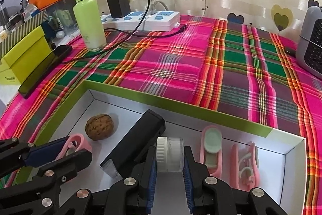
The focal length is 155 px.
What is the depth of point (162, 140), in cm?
11.4
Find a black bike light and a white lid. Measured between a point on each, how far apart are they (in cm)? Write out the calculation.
Black bike light: pixel (139, 142), depth ≈ 12.0 cm
White lid: pixel (170, 154), depth ≈ 11.0 cm
Gap across the image ≈ 2.6 cm
Depth gap = 12.0 - 11.0 = 1.0 cm
Total distance = sqrt(gap across the image^2 + depth gap^2) = sqrt(2.6^2 + 1.0^2) = 2.8 cm
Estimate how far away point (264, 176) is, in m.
0.113
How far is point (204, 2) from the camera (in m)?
0.337
